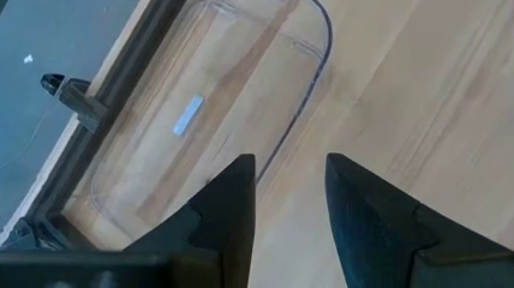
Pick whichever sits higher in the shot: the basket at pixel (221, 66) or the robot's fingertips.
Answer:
the basket at pixel (221, 66)
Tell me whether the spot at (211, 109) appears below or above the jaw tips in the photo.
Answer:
above
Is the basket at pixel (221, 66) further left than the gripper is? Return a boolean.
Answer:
true
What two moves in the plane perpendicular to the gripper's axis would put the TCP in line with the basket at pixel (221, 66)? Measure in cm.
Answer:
left by 5 cm, then down by 3 cm
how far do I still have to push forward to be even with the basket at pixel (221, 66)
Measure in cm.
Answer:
around 24 cm
